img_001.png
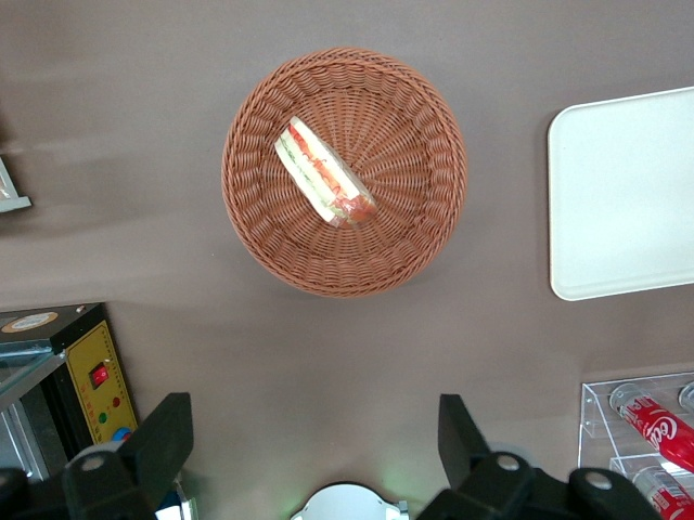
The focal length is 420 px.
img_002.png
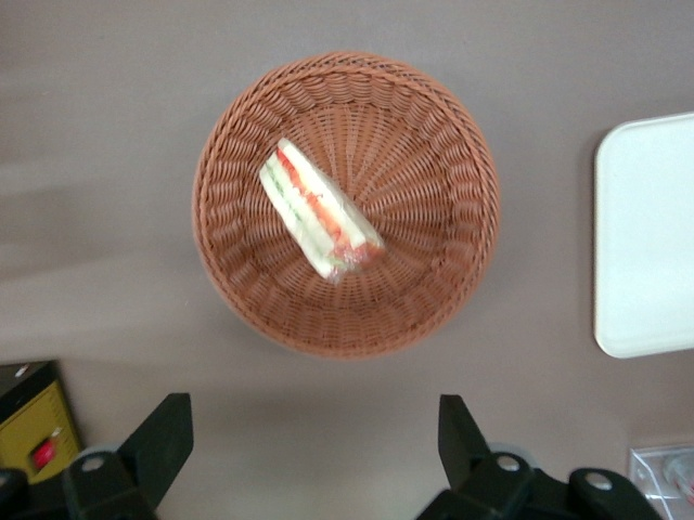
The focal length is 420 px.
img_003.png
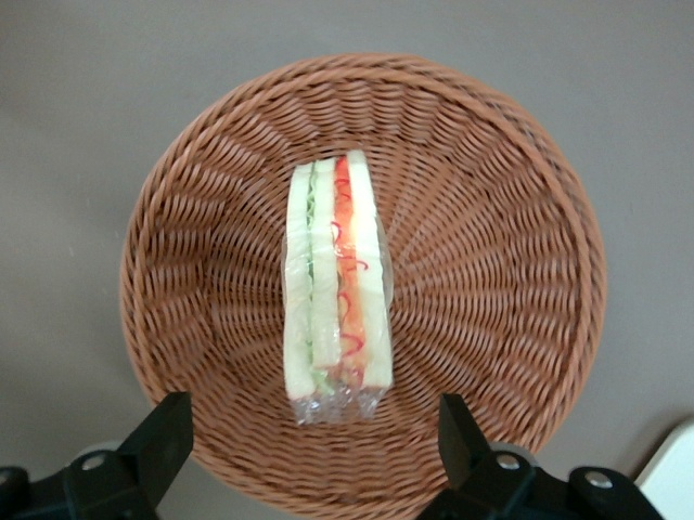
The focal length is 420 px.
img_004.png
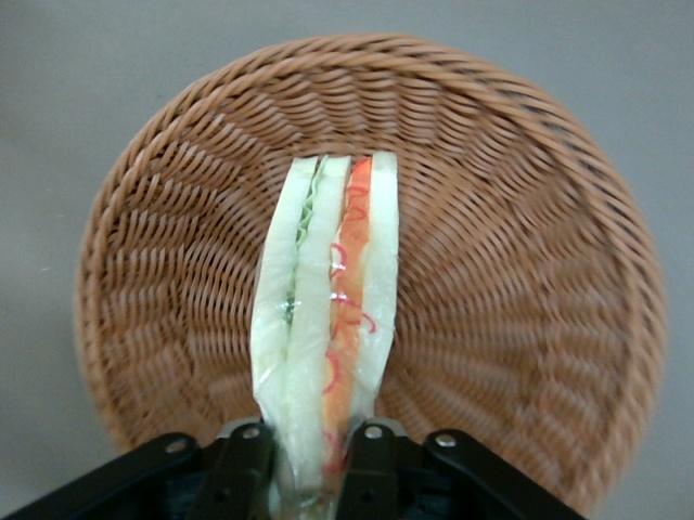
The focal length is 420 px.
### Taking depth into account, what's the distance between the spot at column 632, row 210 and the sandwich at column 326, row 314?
About 14.1 centimeters, straight-line.

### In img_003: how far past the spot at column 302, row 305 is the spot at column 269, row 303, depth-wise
9.5 centimeters farther.

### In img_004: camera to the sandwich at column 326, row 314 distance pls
Around 14.4 centimeters.

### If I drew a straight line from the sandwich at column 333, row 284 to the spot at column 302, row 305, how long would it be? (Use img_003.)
Somewhere around 1.8 centimeters.

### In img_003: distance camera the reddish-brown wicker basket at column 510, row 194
Depth: 26.8 centimeters.

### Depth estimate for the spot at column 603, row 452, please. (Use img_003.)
It's roughly 33.1 centimeters from the lens.

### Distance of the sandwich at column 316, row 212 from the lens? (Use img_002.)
I'd estimate 35.1 centimeters.

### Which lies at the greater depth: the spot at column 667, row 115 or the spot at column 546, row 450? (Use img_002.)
My answer is the spot at column 546, row 450.

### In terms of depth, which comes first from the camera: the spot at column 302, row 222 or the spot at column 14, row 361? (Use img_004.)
I'd say the spot at column 302, row 222.

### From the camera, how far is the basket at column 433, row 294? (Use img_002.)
About 44.1 centimeters.

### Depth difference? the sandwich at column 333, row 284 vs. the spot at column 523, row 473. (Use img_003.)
Around 10.4 centimeters deeper.

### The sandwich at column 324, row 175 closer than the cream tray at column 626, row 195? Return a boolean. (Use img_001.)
True

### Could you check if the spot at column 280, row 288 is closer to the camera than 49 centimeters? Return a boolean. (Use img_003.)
True

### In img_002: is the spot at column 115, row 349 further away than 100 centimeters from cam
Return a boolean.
False

